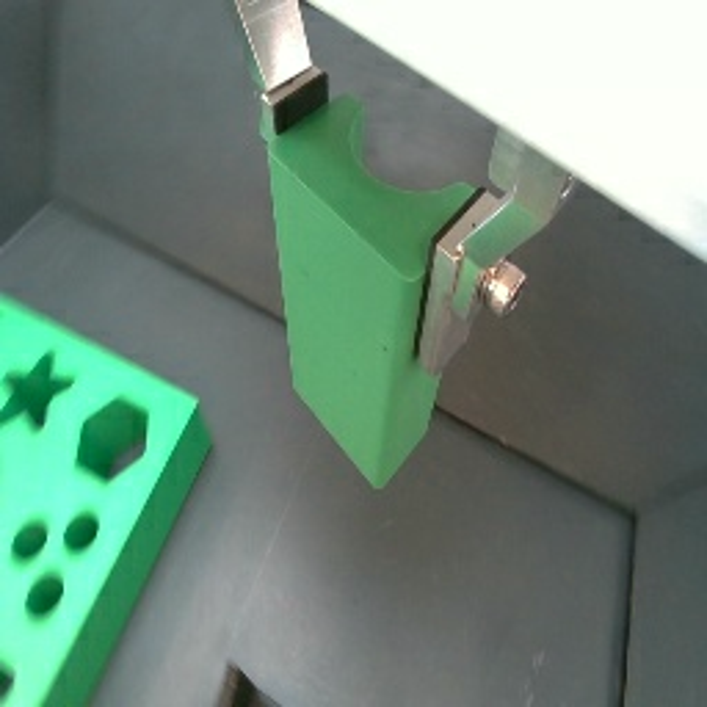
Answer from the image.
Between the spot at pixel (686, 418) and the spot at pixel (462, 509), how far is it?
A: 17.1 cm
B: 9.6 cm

A

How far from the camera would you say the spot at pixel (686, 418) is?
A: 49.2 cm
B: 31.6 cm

B

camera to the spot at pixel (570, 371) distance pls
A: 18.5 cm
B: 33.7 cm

B

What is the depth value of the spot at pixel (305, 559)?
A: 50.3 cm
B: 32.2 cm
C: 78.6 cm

B

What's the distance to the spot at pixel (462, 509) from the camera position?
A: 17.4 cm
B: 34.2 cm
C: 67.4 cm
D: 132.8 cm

B

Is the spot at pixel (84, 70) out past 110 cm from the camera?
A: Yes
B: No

B

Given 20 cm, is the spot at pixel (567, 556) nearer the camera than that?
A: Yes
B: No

B

